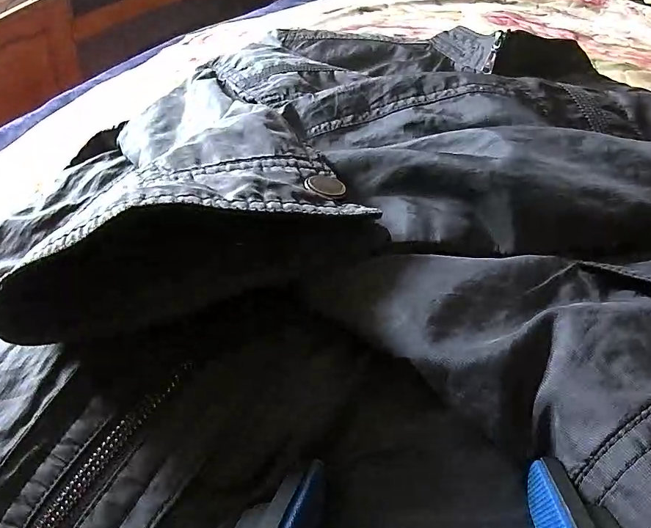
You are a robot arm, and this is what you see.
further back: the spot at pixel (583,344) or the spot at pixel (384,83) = The spot at pixel (384,83)
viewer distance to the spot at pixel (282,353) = 5.4 inches
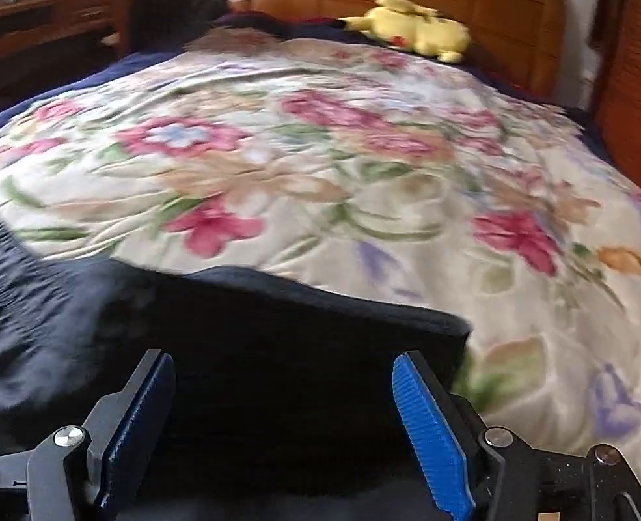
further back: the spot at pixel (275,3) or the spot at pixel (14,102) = The spot at pixel (275,3)
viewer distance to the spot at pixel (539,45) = 53.5 inches
